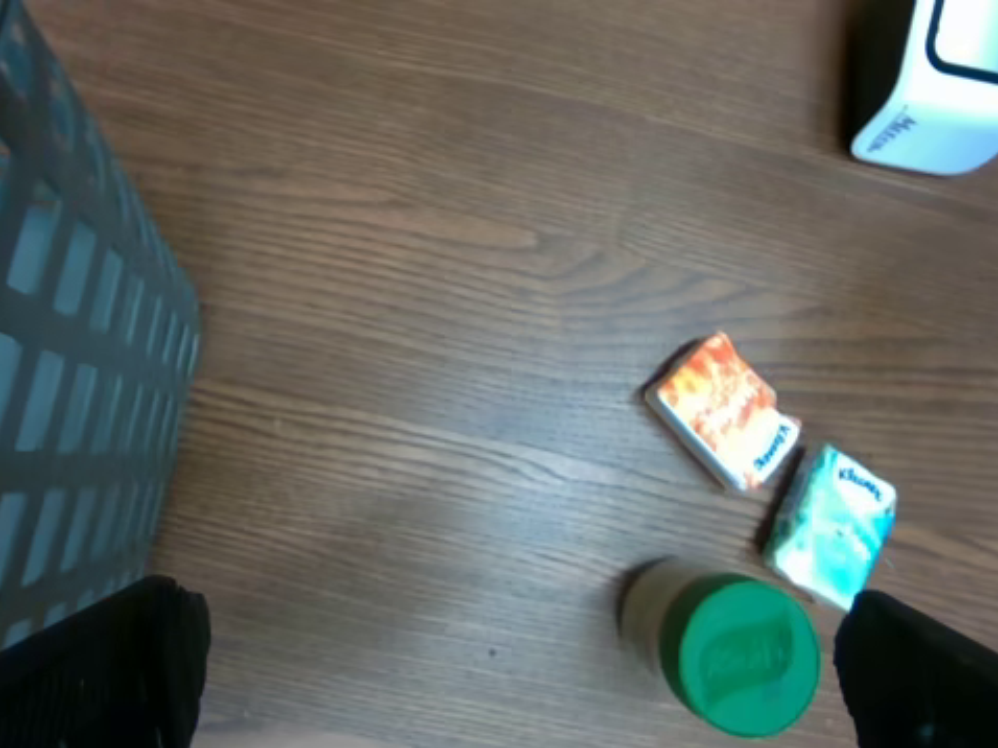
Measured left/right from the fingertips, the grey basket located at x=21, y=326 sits 115 millimeters to the left.
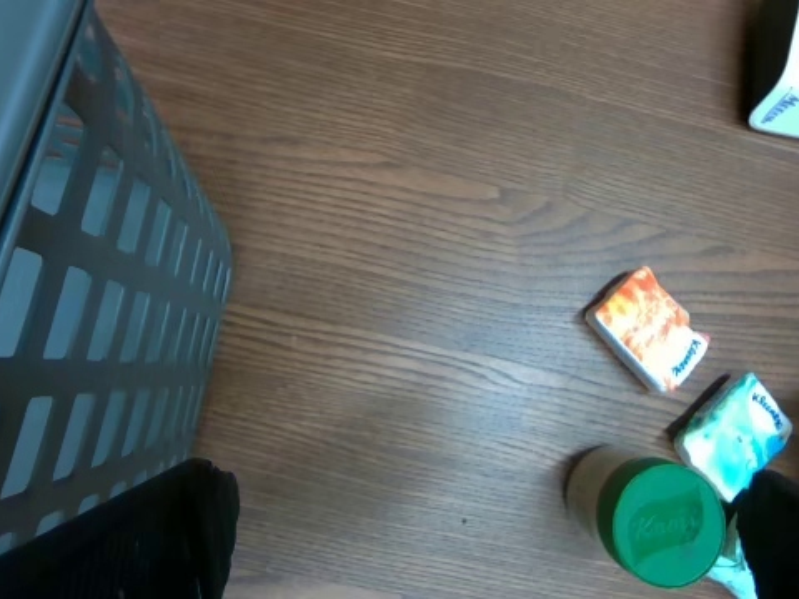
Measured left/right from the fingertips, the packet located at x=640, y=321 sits 107 millimeters to the right.
